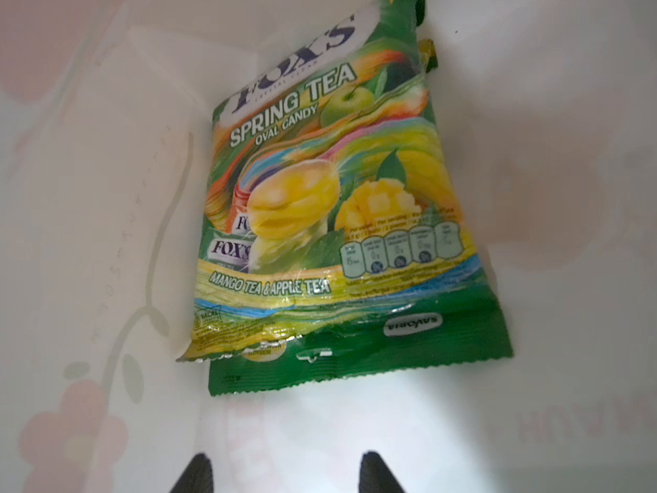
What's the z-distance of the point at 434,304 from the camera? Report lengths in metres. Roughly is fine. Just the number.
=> 0.14
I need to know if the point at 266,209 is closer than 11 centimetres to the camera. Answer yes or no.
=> No.
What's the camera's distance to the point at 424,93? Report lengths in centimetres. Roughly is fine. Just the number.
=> 16
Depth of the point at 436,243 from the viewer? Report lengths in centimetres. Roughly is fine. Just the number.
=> 14
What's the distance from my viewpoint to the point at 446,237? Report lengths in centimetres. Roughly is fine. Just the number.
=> 14
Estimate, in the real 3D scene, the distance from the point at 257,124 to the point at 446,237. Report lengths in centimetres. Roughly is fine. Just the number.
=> 12
